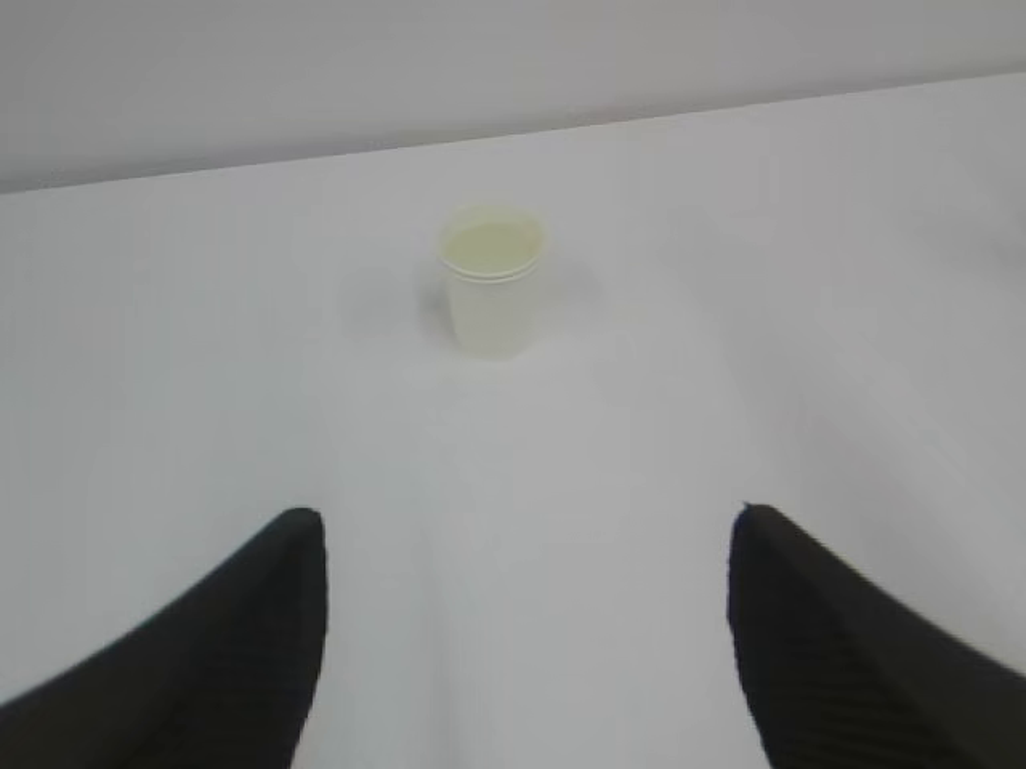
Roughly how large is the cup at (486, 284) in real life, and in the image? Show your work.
Real size ≈ 9.2 cm
Edge pixels: (478, 357), (496, 206)
Size in pixels = √((496 − 478)² + (357 − 206)²) = 152 px
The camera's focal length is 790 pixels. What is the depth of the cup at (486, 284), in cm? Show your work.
Depth = focal length × real size ÷ size in pixels = 790 × 9.2 ÷ 152 = 47.8 cm
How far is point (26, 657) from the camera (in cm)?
35.9
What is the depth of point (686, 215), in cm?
59.4
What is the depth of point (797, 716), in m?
0.093
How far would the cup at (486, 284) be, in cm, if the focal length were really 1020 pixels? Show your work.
Depth = focal length × real size ÷ size in pixels = 1020 × 9.2 ÷ 152 = 61.7 cm
